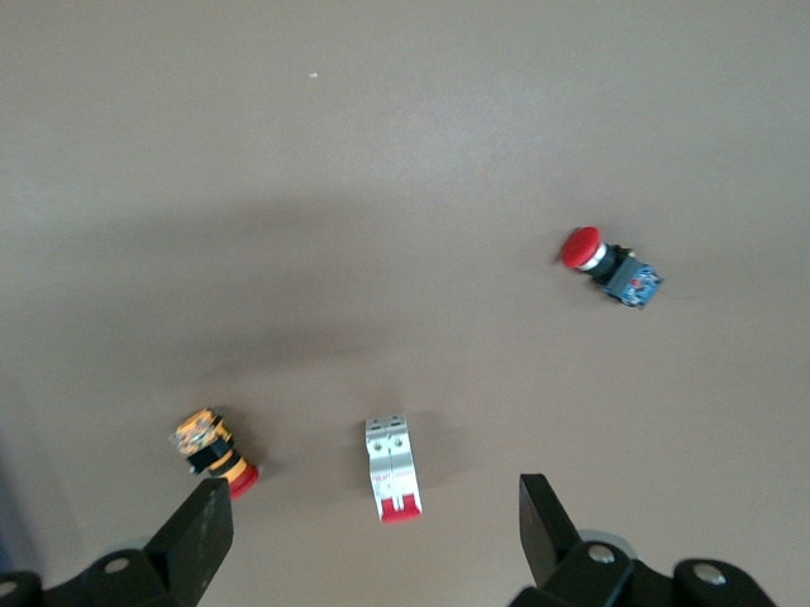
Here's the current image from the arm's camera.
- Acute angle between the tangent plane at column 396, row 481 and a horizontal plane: 9°
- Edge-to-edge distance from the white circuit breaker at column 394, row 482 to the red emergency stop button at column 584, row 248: 0.186 metres
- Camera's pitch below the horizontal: 75°
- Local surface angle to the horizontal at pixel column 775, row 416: 0°
